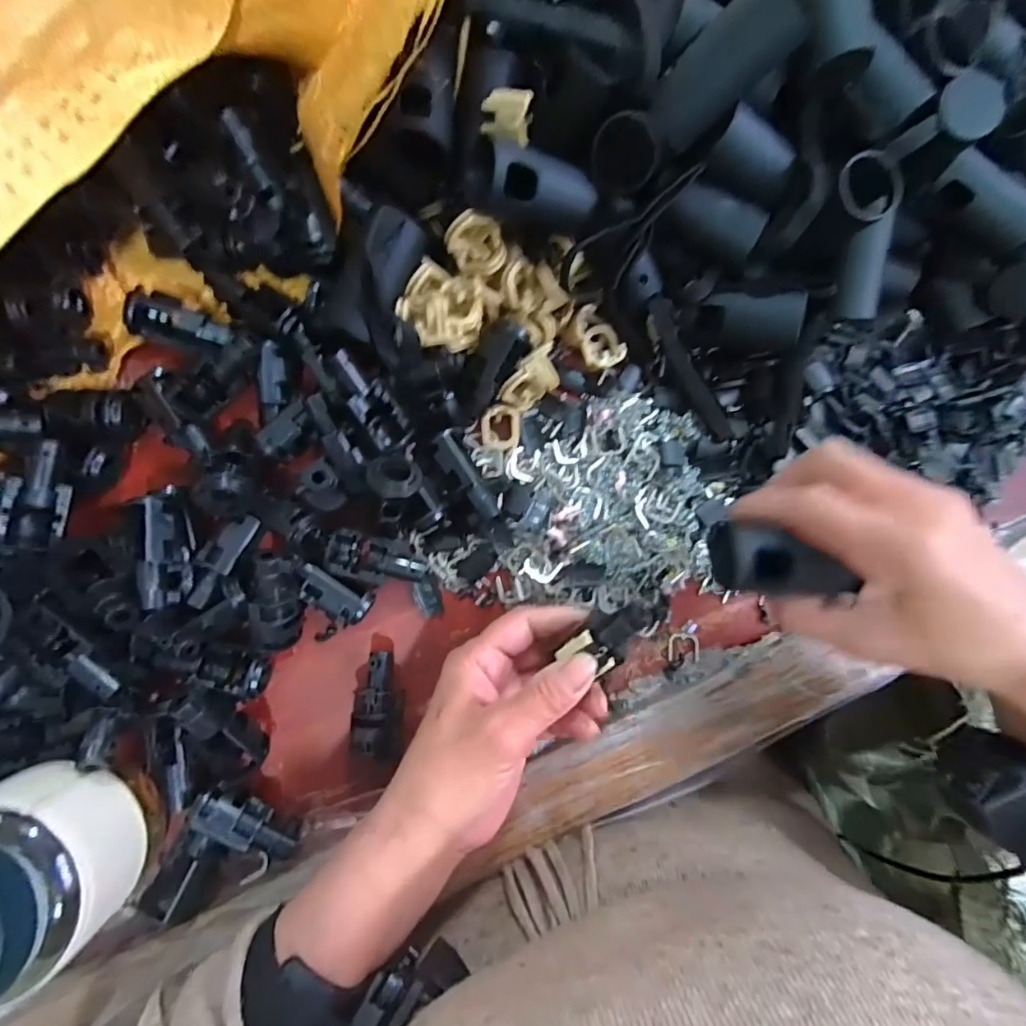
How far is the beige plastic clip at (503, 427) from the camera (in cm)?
29.6
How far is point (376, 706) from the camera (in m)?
0.263
